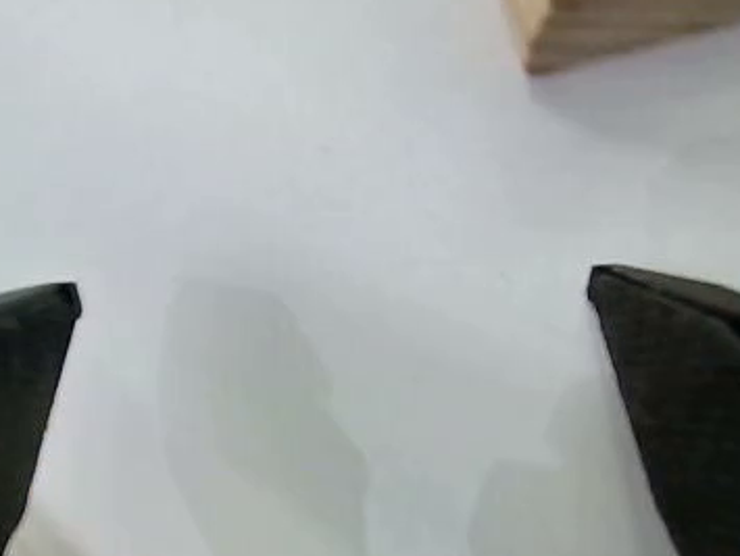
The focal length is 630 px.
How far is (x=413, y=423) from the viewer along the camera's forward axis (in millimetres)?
110

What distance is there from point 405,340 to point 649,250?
0.043 m

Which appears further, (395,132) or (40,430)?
(395,132)

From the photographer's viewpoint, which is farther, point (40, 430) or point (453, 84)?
point (453, 84)

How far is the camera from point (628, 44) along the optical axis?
0.117 m

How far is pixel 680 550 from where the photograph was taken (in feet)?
0.267

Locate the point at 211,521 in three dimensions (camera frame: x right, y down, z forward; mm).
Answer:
(-28, 43, 108)

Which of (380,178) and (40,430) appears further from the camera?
(380,178)

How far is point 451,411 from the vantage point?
4.33 inches

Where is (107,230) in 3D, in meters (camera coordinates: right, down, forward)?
(-0.055, -0.010, 0.127)

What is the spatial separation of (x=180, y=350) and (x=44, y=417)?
34mm

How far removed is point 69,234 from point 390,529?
0.087m

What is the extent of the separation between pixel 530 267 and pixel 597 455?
0.105 feet

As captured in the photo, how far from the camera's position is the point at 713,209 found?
11.1 centimetres

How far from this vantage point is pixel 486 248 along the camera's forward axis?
0.116 m

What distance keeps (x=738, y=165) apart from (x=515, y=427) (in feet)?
0.187

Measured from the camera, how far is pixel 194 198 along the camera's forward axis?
0.415ft

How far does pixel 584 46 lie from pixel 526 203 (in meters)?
0.028

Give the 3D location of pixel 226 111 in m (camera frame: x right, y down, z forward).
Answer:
(-0.031, -0.036, 0.131)

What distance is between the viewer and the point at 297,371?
0.114 metres

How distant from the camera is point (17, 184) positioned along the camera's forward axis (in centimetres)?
13.4
